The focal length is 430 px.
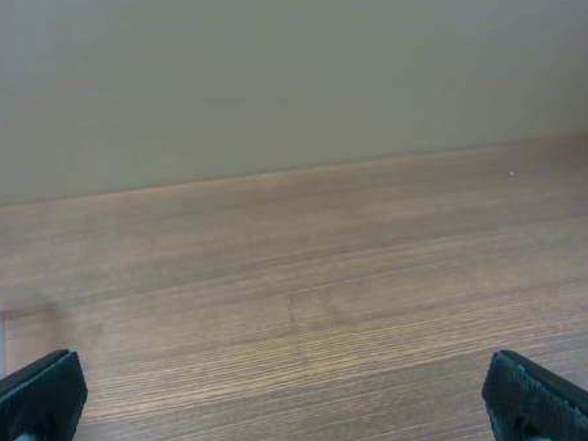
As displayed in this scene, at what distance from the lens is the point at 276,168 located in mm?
636

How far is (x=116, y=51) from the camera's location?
0.512 meters

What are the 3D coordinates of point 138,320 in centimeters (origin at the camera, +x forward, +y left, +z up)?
(36.8, 13.5, -8.7)

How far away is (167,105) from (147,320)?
0.306 m

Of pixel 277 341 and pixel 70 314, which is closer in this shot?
pixel 277 341

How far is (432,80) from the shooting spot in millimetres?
621

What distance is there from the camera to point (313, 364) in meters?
0.319

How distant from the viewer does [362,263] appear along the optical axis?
1.404 feet

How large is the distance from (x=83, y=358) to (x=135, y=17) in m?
0.387

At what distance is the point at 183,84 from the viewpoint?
548 millimetres

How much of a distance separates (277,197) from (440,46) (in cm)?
31.4

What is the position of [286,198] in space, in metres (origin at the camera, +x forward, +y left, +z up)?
(0.557, 0.010, 0.028)

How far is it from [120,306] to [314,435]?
8.44 inches

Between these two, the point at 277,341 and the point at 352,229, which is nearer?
the point at 277,341

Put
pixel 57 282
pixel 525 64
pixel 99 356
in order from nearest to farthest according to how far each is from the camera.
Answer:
pixel 99 356
pixel 57 282
pixel 525 64

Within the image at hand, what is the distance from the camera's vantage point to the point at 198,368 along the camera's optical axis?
12.61 inches

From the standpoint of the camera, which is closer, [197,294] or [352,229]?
[197,294]

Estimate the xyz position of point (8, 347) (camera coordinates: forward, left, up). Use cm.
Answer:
(34.6, 23.6, -10.5)

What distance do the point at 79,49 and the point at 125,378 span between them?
39.7 cm

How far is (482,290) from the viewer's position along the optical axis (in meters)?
0.385

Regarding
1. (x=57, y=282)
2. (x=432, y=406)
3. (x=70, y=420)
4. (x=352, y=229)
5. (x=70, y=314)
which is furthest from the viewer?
(x=352, y=229)

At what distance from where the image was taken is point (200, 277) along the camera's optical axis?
41.7 centimetres

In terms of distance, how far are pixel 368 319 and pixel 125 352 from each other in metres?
0.199
